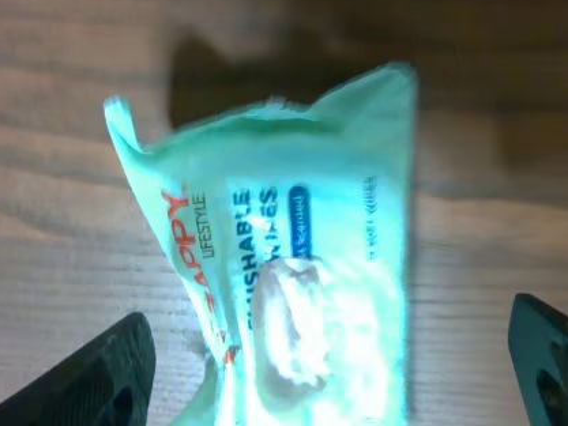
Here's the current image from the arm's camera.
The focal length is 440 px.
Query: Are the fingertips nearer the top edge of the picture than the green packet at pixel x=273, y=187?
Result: No.
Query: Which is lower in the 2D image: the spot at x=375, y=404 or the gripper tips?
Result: In the 2D image, the spot at x=375, y=404 appears lower than the gripper tips.
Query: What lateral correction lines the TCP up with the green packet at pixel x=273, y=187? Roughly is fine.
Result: It comes to 1 cm to the left.
